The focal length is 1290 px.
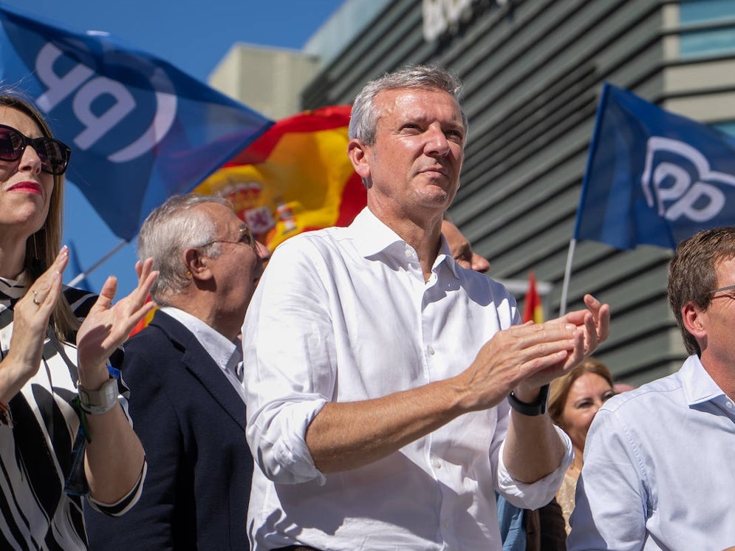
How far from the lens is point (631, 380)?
29522mm

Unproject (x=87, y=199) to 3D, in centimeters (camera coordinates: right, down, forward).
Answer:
(-160, -44, 737)

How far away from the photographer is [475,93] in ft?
130

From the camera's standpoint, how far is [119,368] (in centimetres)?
354

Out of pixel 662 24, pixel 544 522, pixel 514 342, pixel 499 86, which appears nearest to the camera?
pixel 514 342

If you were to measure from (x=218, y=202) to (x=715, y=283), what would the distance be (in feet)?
6.99

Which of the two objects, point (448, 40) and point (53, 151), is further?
point (448, 40)

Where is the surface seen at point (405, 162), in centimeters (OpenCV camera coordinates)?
(10, -30, 338)

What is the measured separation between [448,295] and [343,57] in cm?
4772

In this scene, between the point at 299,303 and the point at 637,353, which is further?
the point at 637,353

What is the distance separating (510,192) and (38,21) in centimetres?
3032

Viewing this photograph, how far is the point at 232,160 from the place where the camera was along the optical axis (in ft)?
26.8

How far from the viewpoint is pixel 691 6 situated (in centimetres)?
2859

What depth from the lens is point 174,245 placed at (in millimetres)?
4901

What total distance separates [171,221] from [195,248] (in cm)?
22

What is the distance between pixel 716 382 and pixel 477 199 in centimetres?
3631

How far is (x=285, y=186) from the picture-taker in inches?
318

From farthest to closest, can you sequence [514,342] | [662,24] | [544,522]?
[662,24] → [544,522] → [514,342]

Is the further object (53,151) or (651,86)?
(651,86)

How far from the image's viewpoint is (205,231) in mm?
4924

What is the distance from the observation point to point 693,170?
349 inches

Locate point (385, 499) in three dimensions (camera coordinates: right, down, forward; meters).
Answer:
(0.04, 0.51, 2.96)

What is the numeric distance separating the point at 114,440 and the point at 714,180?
652 centimetres
